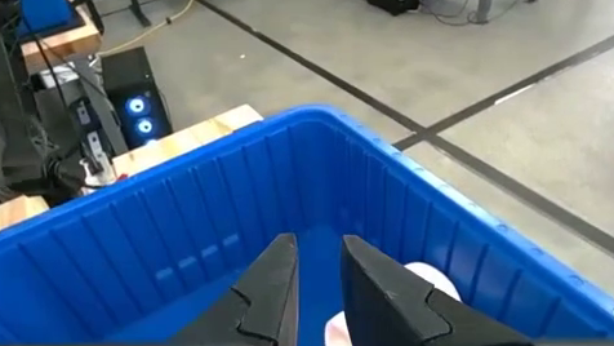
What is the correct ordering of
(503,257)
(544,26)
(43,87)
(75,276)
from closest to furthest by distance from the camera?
(503,257), (75,276), (43,87), (544,26)

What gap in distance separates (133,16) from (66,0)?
3.07m

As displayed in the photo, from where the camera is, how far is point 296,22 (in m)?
3.67

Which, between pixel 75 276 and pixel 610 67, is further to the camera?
pixel 610 67

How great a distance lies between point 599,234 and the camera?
1647mm

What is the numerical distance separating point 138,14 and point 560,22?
3.71 m

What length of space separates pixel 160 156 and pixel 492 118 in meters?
1.97

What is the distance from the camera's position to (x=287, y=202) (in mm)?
582

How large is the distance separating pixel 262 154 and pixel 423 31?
9.984 ft

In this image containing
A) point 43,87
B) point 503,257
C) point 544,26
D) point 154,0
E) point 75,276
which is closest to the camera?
point 503,257

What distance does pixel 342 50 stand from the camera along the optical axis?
312.9 cm

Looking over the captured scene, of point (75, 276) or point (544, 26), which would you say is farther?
point (544, 26)

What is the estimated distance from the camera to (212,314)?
0.06 meters

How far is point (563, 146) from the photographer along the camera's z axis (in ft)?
6.78

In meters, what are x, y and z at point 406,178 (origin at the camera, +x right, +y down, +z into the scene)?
(0.099, 0.006, 0.428)

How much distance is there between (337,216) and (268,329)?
54.2 centimetres

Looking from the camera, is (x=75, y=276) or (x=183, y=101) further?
(x=183, y=101)

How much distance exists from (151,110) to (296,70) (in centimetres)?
124.6

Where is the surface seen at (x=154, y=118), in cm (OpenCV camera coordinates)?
(-75.5, -27.0, 204.7)

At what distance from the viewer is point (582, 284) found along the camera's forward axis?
1.012 feet

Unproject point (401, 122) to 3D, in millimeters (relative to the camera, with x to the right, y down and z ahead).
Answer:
(514, -278, 2336)

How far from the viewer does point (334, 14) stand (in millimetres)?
3692

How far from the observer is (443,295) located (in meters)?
0.07
